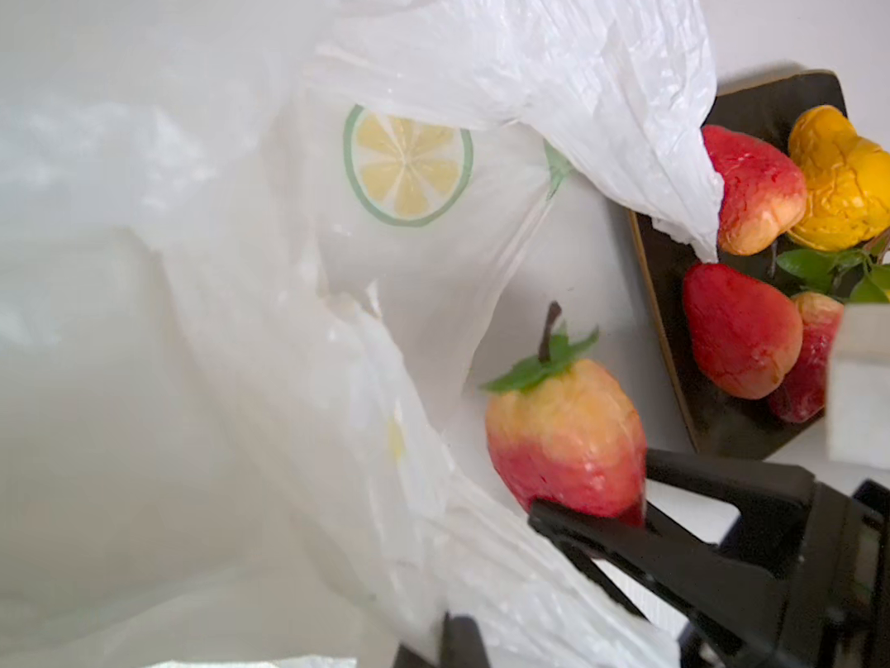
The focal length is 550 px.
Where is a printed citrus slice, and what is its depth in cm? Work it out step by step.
Position in the image: (411, 162)
Edges: (344, 158), (465, 186)
Span in pixels = √((465 - 344)² + (186 - 158)²) = 124 px
Actual span ≈ 6.1 cm
Depth = focal length · actual span / span in pixels = 550 · 6.1 / 124 = 27.1 cm
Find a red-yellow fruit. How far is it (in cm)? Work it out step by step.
Position in the image: (747, 327)
Edges: (714, 382), (757, 279)
Span in pixels = √((757 - 714)² + (382 - 279)²) = 112 px
Actual span ≈ 6.2 cm
Depth = focal length · actual span / span in pixels = 550 · 6.2 / 112 = 30.4 cm
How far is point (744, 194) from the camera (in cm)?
32.5
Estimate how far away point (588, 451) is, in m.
0.198
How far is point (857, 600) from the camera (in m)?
0.157
